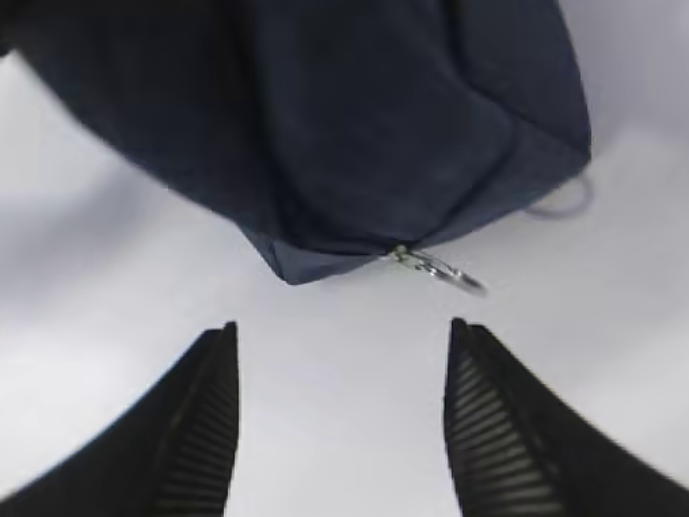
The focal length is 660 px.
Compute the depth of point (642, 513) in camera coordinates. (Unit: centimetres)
about 7 cm
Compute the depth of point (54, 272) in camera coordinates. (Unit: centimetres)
about 34 cm
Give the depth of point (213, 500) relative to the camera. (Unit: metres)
about 0.10 m
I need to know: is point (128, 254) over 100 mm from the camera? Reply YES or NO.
YES
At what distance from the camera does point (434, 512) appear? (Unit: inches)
about 10 in
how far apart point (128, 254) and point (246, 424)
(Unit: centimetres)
about 10 cm
